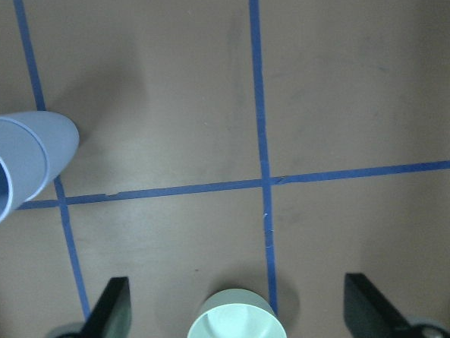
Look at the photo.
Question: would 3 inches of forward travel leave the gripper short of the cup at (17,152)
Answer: yes

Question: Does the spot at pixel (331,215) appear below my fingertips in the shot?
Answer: no

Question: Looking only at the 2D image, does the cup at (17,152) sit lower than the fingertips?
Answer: no

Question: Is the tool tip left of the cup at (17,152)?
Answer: no

